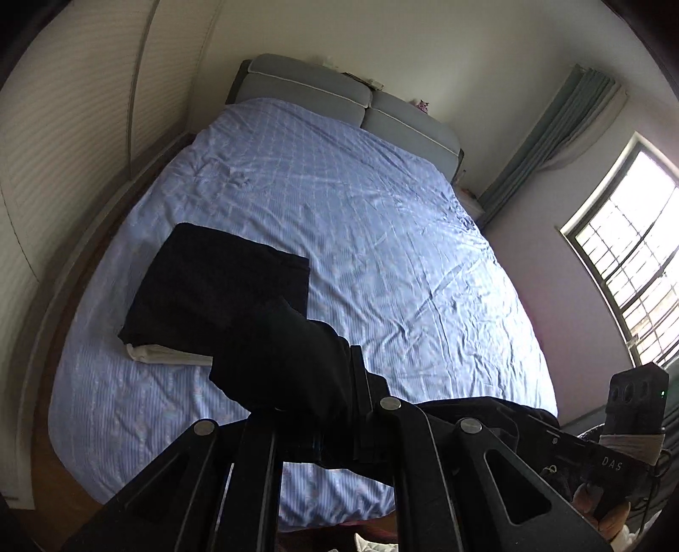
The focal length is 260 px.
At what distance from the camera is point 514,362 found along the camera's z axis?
812mm

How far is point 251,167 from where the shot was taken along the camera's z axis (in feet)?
2.734

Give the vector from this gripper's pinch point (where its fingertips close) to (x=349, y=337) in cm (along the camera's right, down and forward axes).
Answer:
(3.0, 7.2, 44.5)

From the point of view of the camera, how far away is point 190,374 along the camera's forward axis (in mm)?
385

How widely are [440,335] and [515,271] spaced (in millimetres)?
1799

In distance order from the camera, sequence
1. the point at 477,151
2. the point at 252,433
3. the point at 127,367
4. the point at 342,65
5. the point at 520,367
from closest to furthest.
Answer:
1. the point at 252,433
2. the point at 127,367
3. the point at 520,367
4. the point at 342,65
5. the point at 477,151

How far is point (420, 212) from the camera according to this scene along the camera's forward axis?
1178 mm

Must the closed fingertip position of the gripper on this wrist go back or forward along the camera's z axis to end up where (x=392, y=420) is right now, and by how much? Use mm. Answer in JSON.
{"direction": "back", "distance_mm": 55}

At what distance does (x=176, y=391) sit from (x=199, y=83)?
7.105 ft

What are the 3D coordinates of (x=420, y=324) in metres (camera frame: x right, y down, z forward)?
(0.233, 0.097, 0.698)

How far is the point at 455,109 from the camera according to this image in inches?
67.65

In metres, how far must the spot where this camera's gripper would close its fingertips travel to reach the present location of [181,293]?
0.388

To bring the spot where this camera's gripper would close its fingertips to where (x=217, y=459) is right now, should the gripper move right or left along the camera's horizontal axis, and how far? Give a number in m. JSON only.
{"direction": "left", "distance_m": 0.035}

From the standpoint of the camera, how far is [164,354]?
0.364 metres

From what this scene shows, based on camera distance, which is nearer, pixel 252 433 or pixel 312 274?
pixel 252 433

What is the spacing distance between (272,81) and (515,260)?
2404mm

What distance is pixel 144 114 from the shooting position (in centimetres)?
94.4

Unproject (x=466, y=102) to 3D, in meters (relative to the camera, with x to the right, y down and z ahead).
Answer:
(1.139, -1.639, 1.645)

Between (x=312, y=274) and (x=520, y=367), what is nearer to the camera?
(x=312, y=274)

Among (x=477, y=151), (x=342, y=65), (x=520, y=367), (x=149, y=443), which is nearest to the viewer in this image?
(x=149, y=443)

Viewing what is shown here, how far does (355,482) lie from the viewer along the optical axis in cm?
39.1

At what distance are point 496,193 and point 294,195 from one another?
225.3 cm

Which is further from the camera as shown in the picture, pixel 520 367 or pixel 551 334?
pixel 551 334

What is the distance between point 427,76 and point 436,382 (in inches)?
87.49

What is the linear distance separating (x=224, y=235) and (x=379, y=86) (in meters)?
1.861

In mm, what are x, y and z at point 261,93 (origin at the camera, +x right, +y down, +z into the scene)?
(-487, -1280, 1307)

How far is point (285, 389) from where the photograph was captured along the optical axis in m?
0.079
